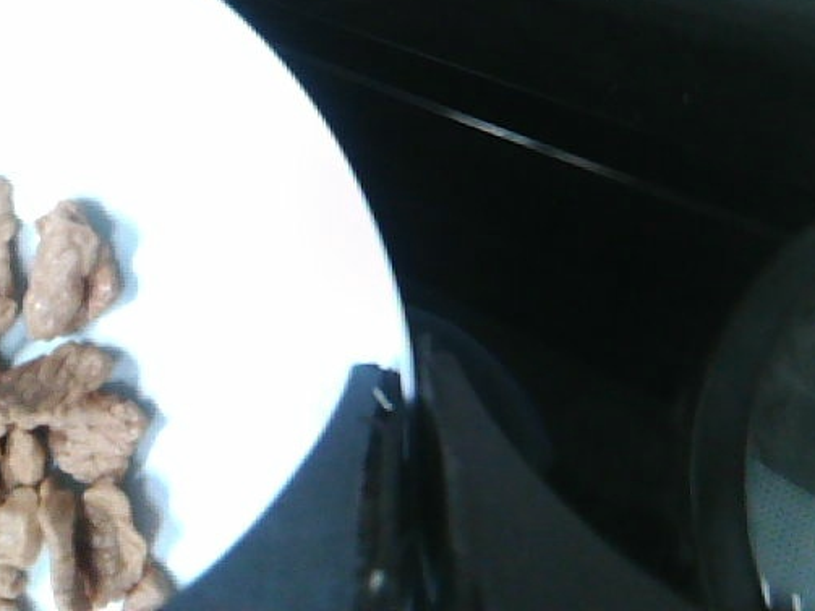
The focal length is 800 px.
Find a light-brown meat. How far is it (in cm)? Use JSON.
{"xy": [96, 433], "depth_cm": 14.1}
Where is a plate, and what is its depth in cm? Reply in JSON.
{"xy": [57, 60], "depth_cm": 14.1}
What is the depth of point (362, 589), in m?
0.063
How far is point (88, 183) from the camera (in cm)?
14.7
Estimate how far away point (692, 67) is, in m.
0.257
